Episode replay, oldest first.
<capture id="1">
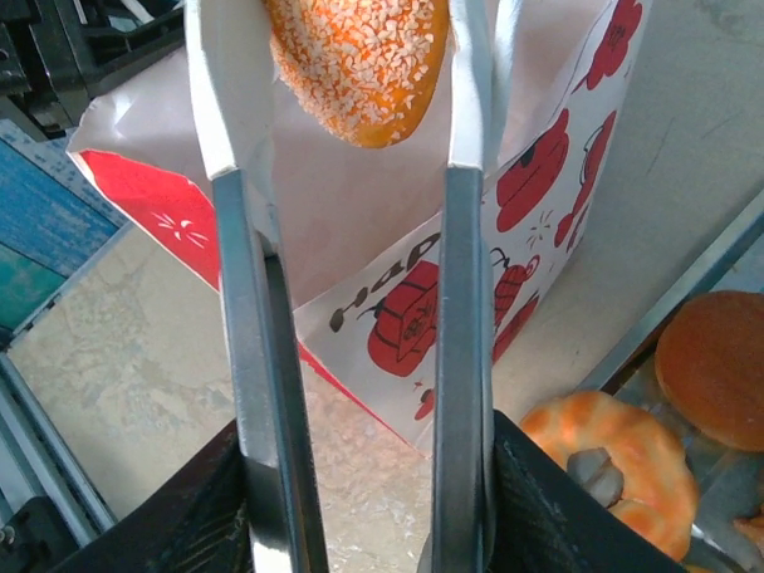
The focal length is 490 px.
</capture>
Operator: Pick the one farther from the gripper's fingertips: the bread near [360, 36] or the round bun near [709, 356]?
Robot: the round bun
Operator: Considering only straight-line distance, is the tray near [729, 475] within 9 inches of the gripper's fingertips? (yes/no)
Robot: no
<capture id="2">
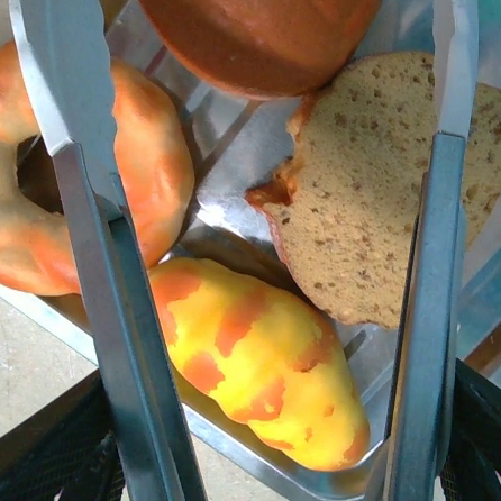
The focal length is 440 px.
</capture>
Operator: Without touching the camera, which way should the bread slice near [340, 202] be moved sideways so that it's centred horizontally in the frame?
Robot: left
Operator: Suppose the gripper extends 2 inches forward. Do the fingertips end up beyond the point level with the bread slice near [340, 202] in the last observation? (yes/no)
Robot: no
